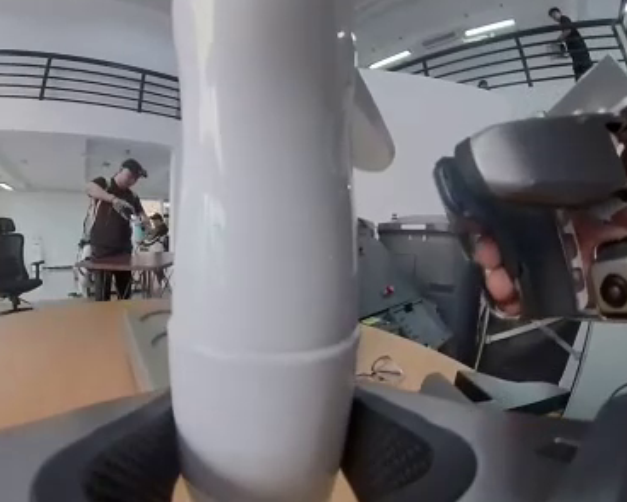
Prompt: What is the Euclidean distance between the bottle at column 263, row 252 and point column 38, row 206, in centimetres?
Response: Best guess: 1166.2 centimetres.

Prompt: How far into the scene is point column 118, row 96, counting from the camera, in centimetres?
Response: It's about 377.0 centimetres away.

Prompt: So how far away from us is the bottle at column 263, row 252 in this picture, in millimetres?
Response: That's 108 millimetres.

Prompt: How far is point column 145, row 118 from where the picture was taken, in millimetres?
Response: Its depth is about 4163 millimetres.

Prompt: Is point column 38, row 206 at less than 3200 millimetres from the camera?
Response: no

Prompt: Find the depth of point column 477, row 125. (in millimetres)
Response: 2487 millimetres, roughly.

